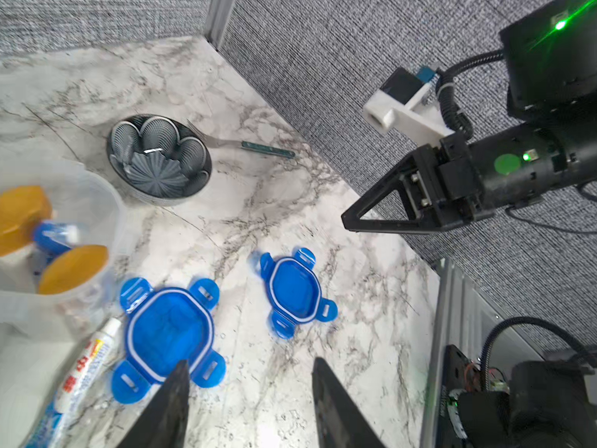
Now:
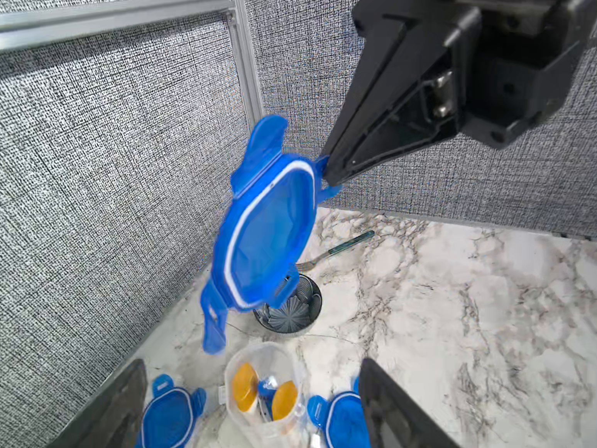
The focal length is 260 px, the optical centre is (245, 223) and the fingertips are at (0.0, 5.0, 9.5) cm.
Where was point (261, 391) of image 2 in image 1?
[40, 239]
